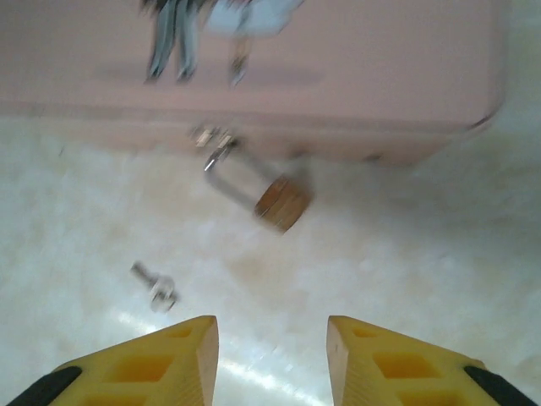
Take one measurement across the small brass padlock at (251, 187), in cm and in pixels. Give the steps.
Physical span ≈ 3.1 cm
Edges: (240, 203), (267, 166)
Span in pixels = √((267 − 240)² + (203 − 166)²) = 46 px
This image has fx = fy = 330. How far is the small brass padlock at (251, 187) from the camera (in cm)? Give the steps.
Distance = focal length × physical span ÷ span in pixels = 330 × 3.1 ÷ 46 = 22.2 cm
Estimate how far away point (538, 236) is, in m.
0.207
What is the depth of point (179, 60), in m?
0.148
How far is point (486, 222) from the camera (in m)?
0.211
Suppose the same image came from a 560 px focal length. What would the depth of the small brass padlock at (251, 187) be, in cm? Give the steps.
Distance = focal length × physical span ÷ span in pixels = 560 × 3.1 ÷ 46 = 37.7 cm
